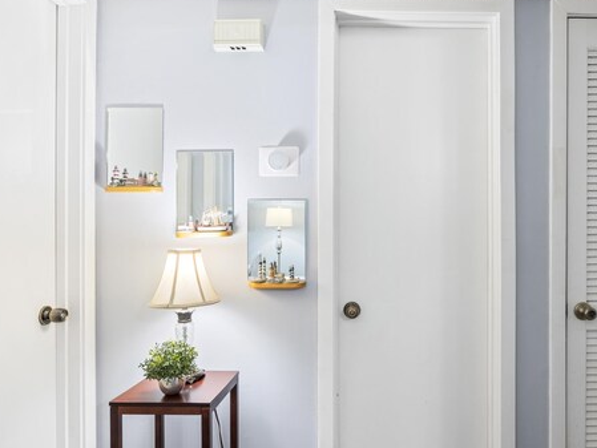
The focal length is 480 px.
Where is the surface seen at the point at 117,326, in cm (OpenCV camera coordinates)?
(-69, 40, 190)

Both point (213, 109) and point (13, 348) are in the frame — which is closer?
point (13, 348)

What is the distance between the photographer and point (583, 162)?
1760 mm

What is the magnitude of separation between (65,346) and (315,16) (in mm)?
1536

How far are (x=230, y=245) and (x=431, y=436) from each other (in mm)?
1091

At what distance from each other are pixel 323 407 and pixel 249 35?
4.66 ft

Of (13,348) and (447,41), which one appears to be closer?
(13,348)

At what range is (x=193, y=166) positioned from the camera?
6.17 ft

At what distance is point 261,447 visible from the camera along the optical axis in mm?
1822

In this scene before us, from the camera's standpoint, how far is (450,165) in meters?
1.85

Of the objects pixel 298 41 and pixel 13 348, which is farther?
pixel 298 41

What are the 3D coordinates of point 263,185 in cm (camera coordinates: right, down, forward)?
(-13, -15, 186)

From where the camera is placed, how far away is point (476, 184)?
1.84 m

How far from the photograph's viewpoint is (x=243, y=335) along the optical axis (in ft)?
6.07

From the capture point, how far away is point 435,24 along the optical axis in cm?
186

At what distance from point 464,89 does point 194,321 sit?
1.40 m

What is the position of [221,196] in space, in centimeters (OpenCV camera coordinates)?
(-29, -11, 187)

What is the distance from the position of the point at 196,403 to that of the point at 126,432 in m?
0.58

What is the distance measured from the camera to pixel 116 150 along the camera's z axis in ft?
6.27

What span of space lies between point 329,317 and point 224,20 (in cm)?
119

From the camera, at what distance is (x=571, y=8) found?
1.77 m
